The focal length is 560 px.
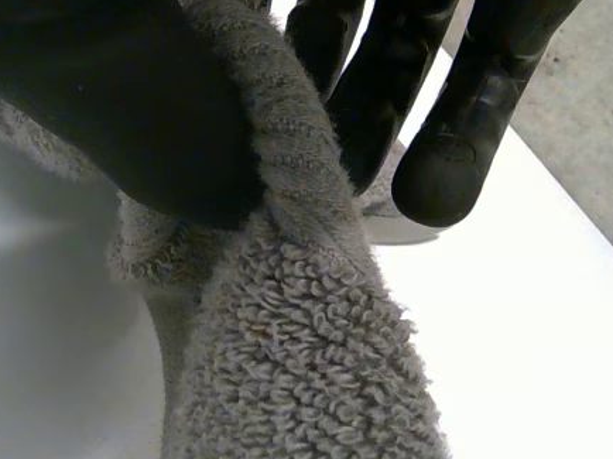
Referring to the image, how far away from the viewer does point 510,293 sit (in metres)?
0.372

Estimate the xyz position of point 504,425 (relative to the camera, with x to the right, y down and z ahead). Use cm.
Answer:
(9.5, 9.4, 27.5)

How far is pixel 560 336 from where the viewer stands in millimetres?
380

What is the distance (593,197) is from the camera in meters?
0.635

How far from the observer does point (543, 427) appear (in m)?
0.298

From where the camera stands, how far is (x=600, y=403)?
0.361 meters

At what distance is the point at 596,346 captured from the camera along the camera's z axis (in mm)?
414

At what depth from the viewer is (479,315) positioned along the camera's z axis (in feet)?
1.066

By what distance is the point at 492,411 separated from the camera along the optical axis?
27.5 centimetres

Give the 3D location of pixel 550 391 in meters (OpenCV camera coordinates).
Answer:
(0.136, 0.092, 0.325)

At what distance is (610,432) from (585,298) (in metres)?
0.139

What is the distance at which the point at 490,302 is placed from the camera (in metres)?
0.344

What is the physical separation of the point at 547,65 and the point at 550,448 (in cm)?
45.7

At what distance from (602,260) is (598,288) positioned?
80mm

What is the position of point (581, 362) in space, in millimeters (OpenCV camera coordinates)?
(178, 87, 377)

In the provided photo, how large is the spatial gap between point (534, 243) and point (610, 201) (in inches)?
8.78

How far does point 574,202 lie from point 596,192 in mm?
27
